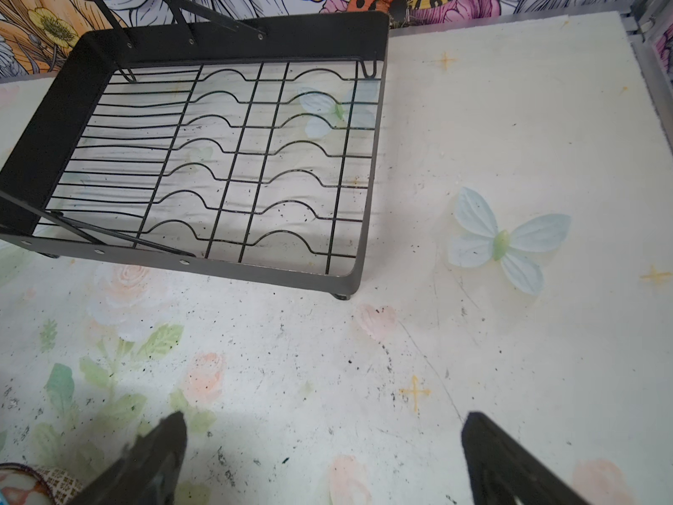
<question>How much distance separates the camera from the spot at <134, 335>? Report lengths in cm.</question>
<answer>29.0</answer>
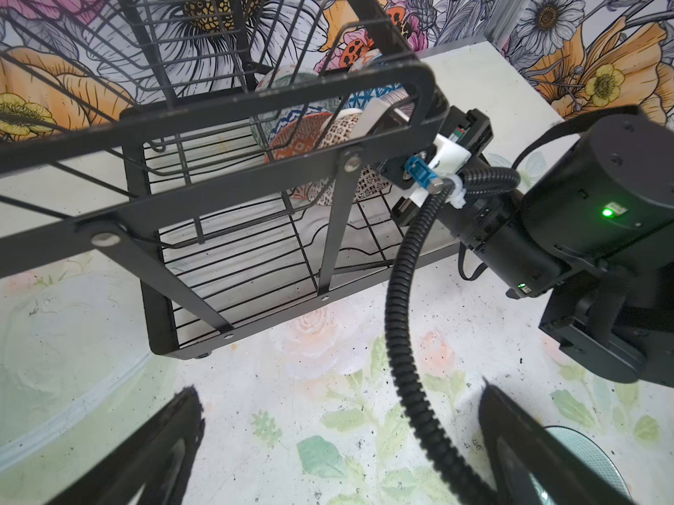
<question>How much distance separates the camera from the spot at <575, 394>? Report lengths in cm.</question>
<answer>33.3</answer>
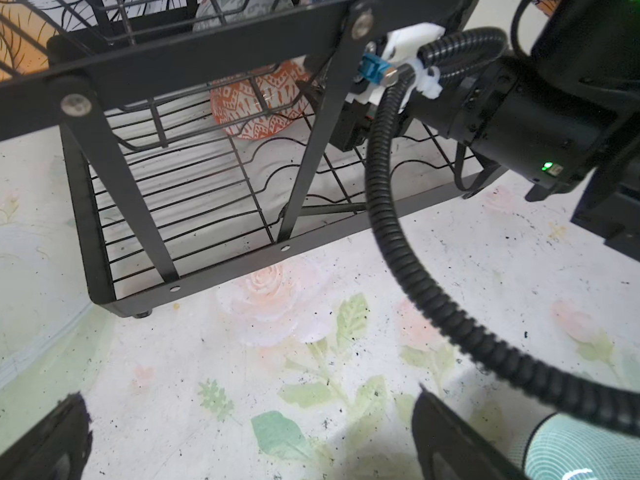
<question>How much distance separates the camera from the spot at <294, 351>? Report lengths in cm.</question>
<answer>30.8</answer>
